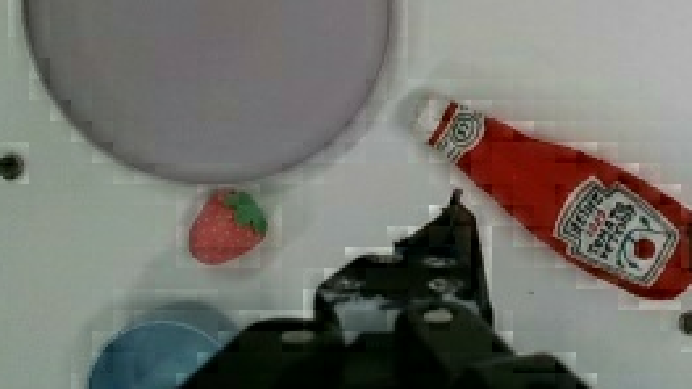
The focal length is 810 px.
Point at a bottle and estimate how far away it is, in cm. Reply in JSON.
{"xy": [588, 206], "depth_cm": 52.2}
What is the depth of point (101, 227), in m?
0.549
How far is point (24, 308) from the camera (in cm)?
54.5
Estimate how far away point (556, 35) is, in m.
0.564
